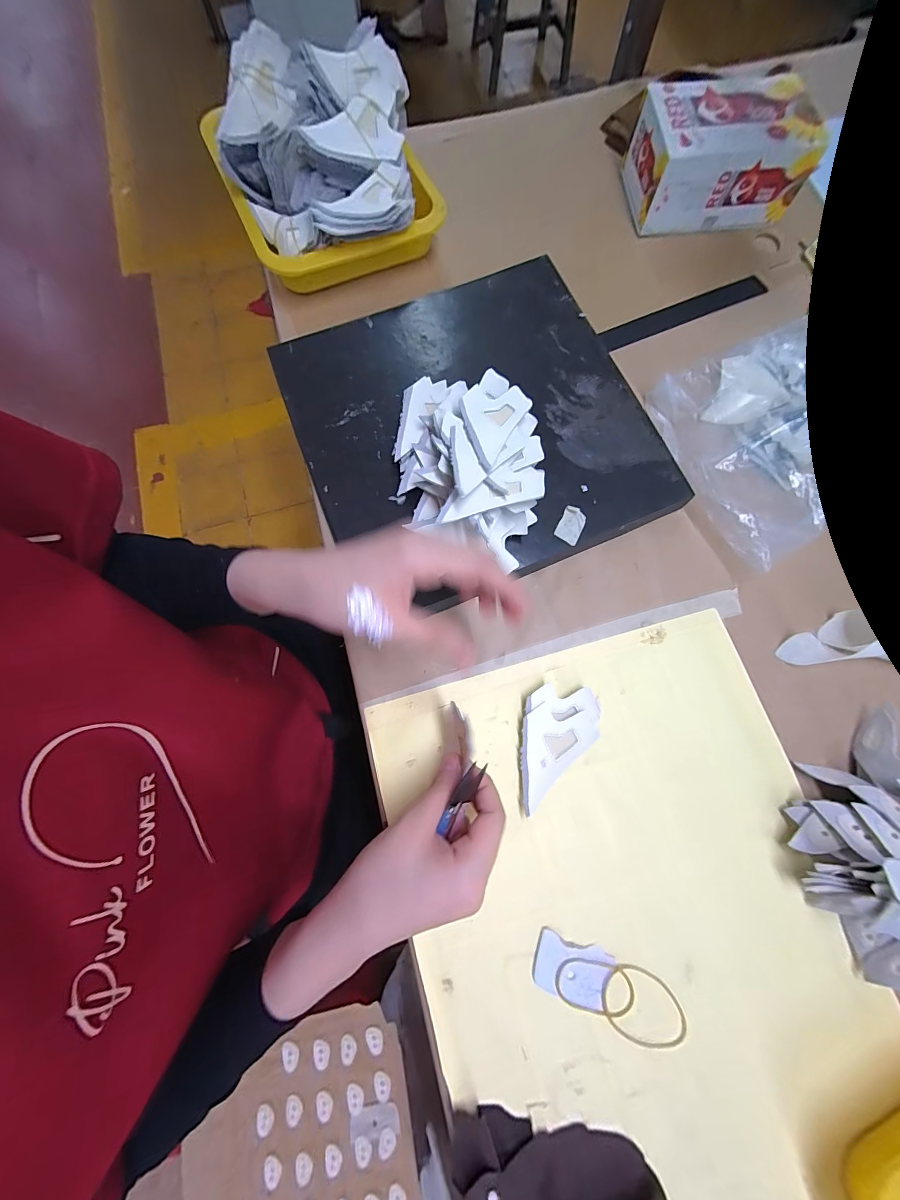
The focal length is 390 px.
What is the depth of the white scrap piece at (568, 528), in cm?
33.2
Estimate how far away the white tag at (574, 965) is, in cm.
27.3
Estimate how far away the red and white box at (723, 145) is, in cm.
40.6
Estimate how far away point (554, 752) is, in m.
0.300
